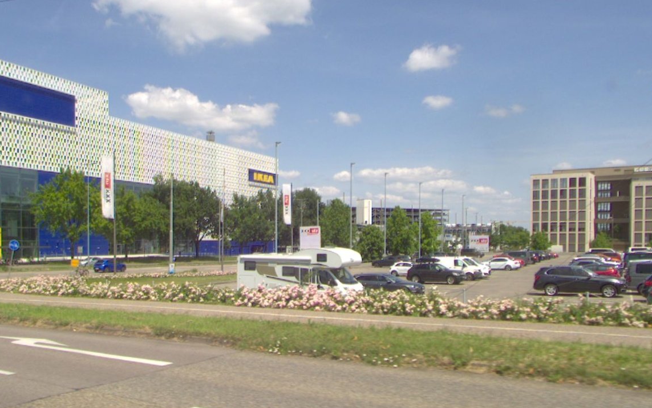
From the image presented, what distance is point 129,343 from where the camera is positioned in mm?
9450

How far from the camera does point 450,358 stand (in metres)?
7.98

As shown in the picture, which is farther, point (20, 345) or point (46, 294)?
point (46, 294)

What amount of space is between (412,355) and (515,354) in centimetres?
141

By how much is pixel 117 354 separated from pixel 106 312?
4.27 m

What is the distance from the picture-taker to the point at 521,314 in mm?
12600

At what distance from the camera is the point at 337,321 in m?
11.8

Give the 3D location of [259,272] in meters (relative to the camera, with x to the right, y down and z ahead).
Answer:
(-3.64, 3.56, 30.07)

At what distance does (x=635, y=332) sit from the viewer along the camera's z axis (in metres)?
10.9

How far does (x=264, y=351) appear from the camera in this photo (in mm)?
8927

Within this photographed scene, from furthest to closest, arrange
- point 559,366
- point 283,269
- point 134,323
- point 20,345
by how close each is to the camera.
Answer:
point 283,269 > point 134,323 > point 20,345 > point 559,366

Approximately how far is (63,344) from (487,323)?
27.5 ft

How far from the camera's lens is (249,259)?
30416 millimetres

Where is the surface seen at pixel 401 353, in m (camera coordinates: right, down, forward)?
(1.08, 2.10, 8.21)

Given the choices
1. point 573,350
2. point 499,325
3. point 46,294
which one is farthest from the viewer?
point 46,294

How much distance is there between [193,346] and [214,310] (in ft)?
15.4

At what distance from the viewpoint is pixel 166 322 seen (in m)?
10.7

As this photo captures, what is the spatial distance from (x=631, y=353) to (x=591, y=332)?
2774mm

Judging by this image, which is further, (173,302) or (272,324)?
(173,302)

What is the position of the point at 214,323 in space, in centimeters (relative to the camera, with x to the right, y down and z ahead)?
(-216, 222, 1057)

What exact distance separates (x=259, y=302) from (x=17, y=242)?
25.3 m

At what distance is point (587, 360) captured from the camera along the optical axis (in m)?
7.64

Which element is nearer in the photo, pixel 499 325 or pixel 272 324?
pixel 272 324
